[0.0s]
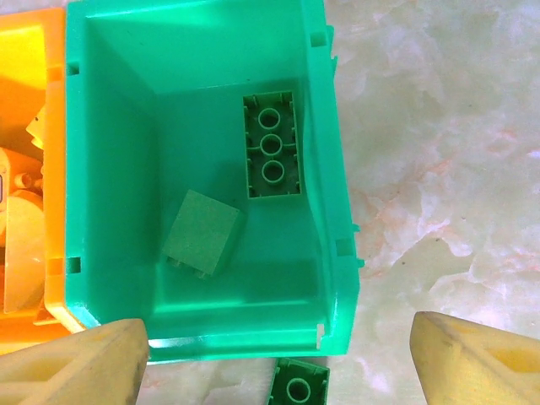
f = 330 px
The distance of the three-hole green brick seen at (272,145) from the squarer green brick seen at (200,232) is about 2.6 inches.
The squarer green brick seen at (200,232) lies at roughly 7.1 inches from the camera.
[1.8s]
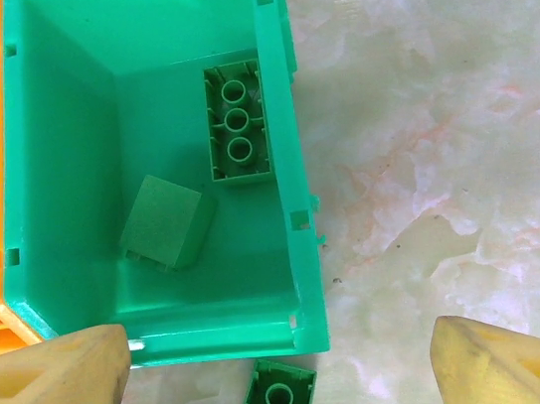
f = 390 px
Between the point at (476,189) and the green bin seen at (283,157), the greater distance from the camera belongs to the point at (476,189).
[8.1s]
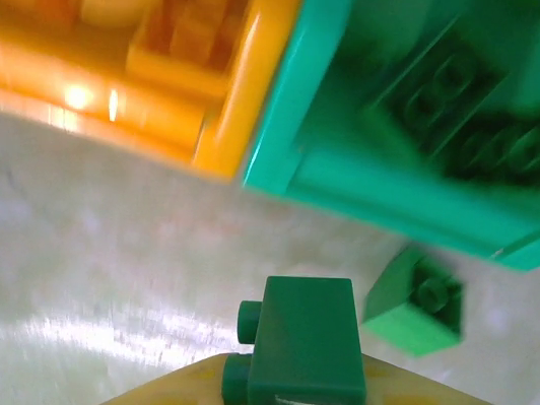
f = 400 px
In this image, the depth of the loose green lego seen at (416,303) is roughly 6.3 inches.
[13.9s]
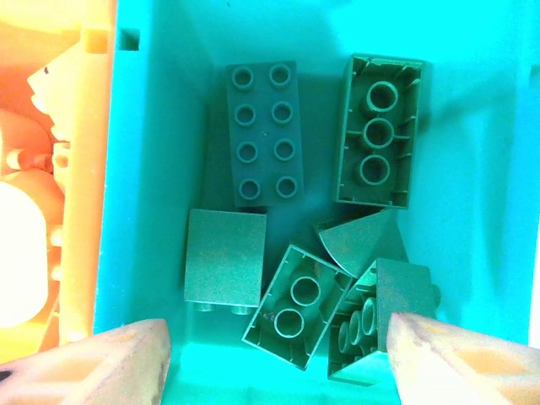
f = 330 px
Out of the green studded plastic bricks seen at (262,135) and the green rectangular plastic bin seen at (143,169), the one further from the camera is the green studded plastic bricks.
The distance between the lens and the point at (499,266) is 3.9 inches.
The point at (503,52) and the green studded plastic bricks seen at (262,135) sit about 3.6 inches from each other.
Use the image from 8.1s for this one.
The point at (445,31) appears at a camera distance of 5.9 inches.
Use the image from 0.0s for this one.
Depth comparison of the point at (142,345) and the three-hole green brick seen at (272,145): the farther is the three-hole green brick seen at (272,145).
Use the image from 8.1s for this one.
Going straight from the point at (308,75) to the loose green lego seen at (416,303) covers 4.3 inches.
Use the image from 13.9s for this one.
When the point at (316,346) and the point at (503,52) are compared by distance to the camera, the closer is the point at (503,52).
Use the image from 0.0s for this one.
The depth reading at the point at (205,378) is 8.0 inches.
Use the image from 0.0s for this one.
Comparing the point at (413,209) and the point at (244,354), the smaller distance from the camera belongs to the point at (244,354).
